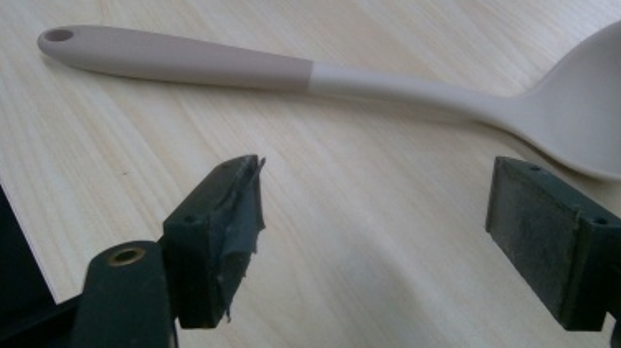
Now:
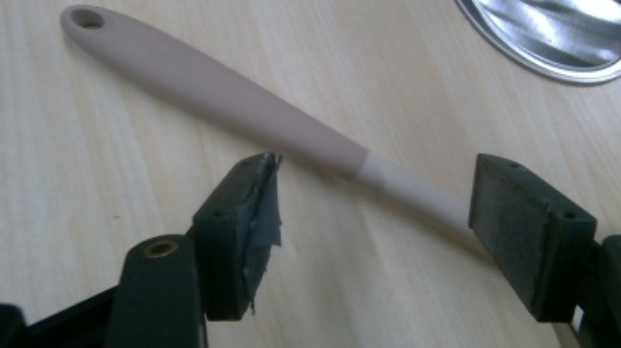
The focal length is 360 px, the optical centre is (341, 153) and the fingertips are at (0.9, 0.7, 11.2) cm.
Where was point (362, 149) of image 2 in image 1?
[307, 61]
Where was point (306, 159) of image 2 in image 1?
[265, 82]
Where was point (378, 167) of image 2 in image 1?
[325, 71]
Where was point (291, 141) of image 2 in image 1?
[247, 73]
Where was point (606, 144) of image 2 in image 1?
[519, 19]
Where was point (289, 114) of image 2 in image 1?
[241, 53]
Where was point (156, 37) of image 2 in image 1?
[118, 33]
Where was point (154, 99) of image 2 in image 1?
[130, 83]
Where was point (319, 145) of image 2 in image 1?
[273, 70]
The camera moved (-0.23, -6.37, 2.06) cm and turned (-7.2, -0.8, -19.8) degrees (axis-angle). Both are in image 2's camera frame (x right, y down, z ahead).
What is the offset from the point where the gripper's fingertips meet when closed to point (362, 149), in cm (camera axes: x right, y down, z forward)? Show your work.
Match in image 1: (307, 61)
Lens distortion: small
Without the rotation = (307, 61) rotated by (7.2, 0.8, 19.8) degrees = (353, 6)
Parallax in y = 6 - 149 = -143 px
Pixels from centre = 6 - 153 = -147 px
Depth = (focal length * move down - pixels from centre * move ahead) / parallax = (360 * (-6.37) - (-147) * 2.06) / (-143) = (-2293.2 - (-302.82)) / (-143) = -1990.38 / (-143) = 13.9 cm
Right of the camera = (x - centre x) * depth / focal length = (362 - 341) * 13.9 / 360 = 0.8 cm
Down from the camera = (y - centre y) * depth / focal length = (149 - 153) * 13.9 / 360 = -0.2 cm
Offset = (right, down, depth) - fingertips = (0.8, -0.2, 13.9) - (0.9, 0.7, 11.2) = (-0.1, -0.9, 2.7) cm
Between the fingers? no
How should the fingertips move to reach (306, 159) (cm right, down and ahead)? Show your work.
Match in image 1: (265, 82)
Lens distortion: small
Without the rotation = (265, 82) rotated by (7.2, 0.8, 19.8) degrees = (305, 13)
Parallax in y = 13 - 159 = -146 px
Pixels from centre = 13 - 153 = -140 px
Depth = (focal length * move down - pixels from centre * move ahead) / parallax = (360 * (-6.37) - (-140) * 2.06) / (-146) = (-2293.2 - (-288.4)) / (-146) = -2004.8 / (-146) = 13.7 cm
Right of the camera = (x - centre x) * depth / focal length = (306 - 341) * 13.7 / 360 = -1.3 cm
Down from the camera = (y - centre y) * depth / focal length = (159 - 153) * 13.7 / 360 = 0.2 cm
Offset = (right, down, depth) - fingertips = (-1.3, 0.2, 13.7) - (0.9, 0.7, 11.2) = (-2.2, -0.5, 2.5) cm
Between the fingers? no
